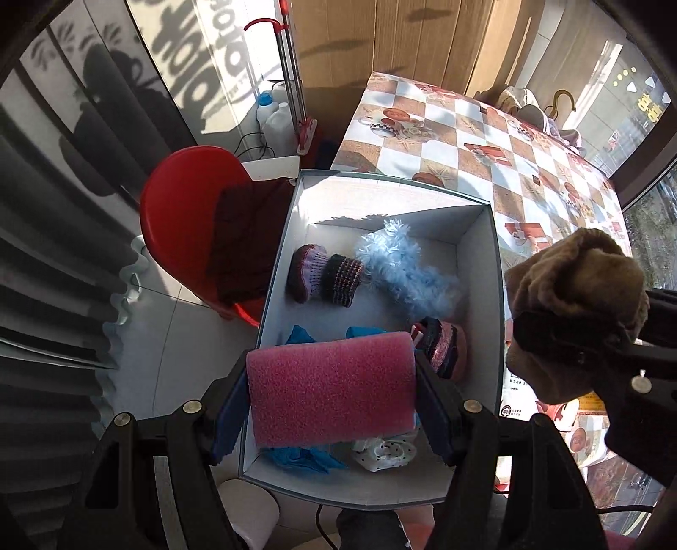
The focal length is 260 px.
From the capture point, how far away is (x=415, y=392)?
94mm

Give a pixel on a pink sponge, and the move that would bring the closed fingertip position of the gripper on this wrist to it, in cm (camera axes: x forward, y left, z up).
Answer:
(332, 387), offset (-3.7, 0.0, -0.3)

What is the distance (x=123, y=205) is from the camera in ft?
2.354

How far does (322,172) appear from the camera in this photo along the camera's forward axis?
0.237 m

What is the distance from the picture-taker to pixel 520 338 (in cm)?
8.4

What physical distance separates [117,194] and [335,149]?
0.909 metres

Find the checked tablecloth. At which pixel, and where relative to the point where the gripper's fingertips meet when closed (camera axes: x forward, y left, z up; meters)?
(487,140), offset (0.254, -0.305, 0.327)

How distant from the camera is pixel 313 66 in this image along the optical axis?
0.685 m

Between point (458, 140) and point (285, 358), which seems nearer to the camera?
point (285, 358)

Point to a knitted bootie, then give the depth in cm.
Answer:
[324, 279], 25.3 cm

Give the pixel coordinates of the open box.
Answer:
(497,296)

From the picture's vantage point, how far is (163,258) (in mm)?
421

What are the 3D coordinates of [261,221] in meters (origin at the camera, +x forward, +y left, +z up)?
(0.596, 0.170, 0.161)

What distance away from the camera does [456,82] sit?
492 millimetres

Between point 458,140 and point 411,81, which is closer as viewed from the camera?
point 458,140

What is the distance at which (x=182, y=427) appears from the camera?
61 millimetres

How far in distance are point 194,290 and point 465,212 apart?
0.540 m

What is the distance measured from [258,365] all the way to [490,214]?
9.86 inches

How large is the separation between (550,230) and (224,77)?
100.6 centimetres

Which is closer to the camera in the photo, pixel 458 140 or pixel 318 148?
pixel 458 140

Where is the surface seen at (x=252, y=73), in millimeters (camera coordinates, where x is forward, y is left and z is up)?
(755, 327, 880)
